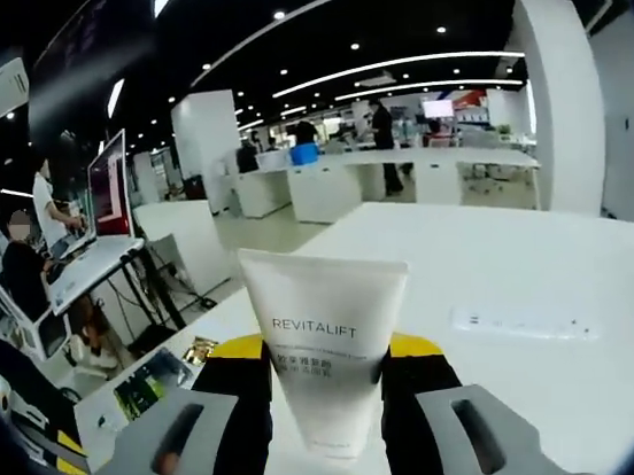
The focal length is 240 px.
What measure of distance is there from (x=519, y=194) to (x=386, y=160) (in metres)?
2.323

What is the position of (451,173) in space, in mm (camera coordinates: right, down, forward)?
(1161, -545, 1818)

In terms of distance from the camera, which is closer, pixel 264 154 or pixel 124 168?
pixel 124 168

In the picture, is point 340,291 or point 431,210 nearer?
point 340,291

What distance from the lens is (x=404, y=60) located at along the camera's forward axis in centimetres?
350.1

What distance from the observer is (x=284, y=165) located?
10.083 feet

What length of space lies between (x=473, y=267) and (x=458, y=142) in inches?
159.70

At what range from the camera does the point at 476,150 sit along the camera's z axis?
226.1cm

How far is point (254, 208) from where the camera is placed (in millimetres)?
3567

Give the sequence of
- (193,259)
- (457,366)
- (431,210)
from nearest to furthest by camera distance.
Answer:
(457,366)
(431,210)
(193,259)

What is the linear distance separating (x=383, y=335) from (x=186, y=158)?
475.8 cm

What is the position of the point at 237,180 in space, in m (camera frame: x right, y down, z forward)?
(-1.236, -0.869, 3.547)

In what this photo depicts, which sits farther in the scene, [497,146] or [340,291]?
[497,146]

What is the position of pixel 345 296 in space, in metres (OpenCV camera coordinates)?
(0.009, 0.019, 0.077)

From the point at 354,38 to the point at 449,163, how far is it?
9.235ft

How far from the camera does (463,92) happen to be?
395.0 centimetres

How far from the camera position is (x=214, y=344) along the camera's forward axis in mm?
378

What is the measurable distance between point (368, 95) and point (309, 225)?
385.0 cm

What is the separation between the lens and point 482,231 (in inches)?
22.33

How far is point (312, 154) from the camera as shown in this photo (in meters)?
2.923

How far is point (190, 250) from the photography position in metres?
1.766

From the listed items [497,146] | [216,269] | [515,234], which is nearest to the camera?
[515,234]

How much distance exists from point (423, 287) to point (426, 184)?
1.810 meters
